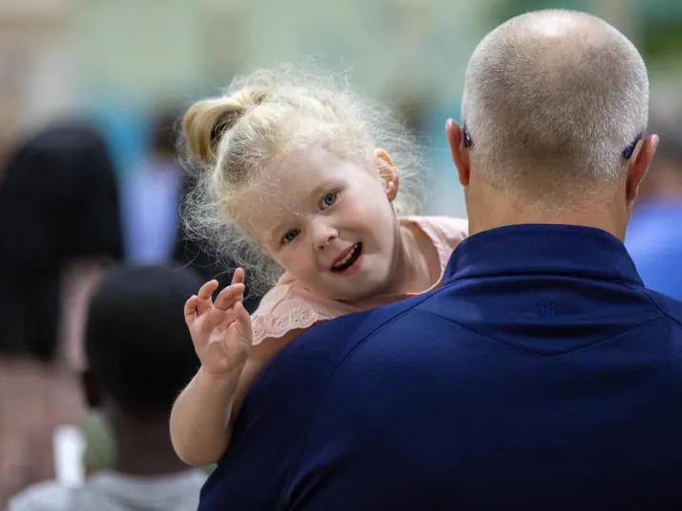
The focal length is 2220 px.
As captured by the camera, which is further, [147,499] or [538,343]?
[147,499]

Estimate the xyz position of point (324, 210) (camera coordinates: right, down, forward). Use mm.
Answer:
(-29, -80, 3889)

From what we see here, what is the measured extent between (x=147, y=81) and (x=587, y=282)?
16564 millimetres

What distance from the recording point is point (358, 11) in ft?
62.9

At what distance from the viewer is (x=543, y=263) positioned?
9.78 feet

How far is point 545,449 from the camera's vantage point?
2809mm

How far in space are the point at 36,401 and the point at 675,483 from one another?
4.67m

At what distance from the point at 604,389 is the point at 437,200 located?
41.2 ft

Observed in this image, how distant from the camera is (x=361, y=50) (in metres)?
18.8

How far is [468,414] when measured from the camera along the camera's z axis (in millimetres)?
2847

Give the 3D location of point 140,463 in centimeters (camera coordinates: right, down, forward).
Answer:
(-42, 44, 468)

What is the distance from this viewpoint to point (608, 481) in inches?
110

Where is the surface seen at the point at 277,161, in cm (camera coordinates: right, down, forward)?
(-11, -16, 386)

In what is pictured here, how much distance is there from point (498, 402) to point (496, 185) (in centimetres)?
40

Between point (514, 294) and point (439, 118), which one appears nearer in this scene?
point (514, 294)

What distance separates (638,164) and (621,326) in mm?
385

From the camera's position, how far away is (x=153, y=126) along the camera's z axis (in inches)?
486

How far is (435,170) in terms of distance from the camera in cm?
1534

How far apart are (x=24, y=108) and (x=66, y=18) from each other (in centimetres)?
137

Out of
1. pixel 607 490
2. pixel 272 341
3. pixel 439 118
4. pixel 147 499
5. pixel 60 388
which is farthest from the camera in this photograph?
pixel 439 118

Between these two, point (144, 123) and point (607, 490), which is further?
point (144, 123)

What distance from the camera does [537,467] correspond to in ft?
9.20

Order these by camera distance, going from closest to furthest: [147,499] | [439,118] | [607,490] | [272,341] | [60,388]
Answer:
[607,490] → [272,341] → [147,499] → [60,388] → [439,118]
